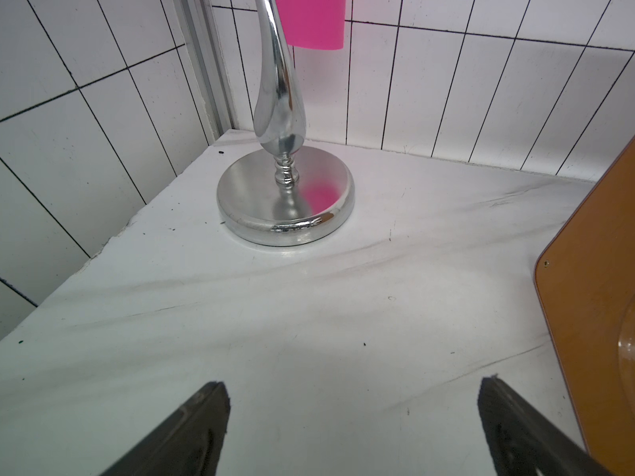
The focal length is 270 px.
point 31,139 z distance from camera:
24.3 cm
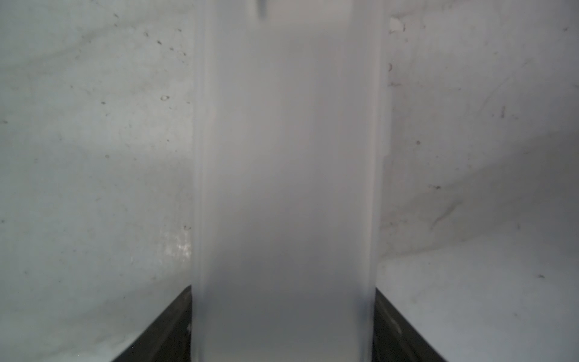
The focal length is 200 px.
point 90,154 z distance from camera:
9.4 cm
